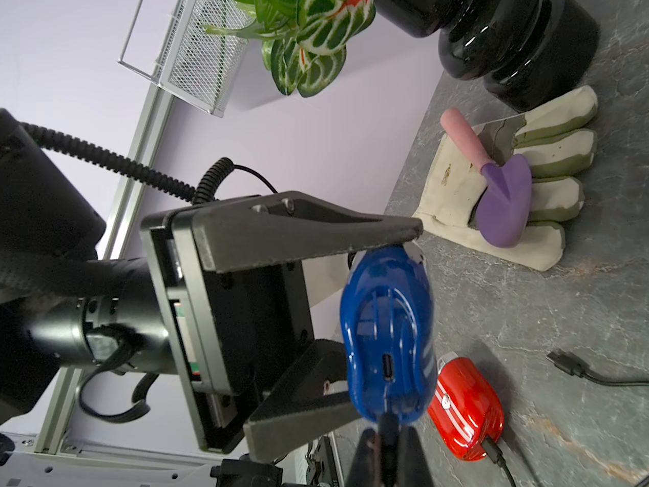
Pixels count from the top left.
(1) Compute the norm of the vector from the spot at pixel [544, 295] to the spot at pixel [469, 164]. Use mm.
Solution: Roughly 192 millimetres in a straight line.
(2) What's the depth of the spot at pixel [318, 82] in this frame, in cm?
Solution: 26.7 centimetres.
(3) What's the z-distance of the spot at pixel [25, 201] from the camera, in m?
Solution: Estimated at 0.165 metres.
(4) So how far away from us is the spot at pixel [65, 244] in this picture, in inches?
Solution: Somewhere near 7.0 inches.
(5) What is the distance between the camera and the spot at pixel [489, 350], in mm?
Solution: Depth: 268 millimetres.
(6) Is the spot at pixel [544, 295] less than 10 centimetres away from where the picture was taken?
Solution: no
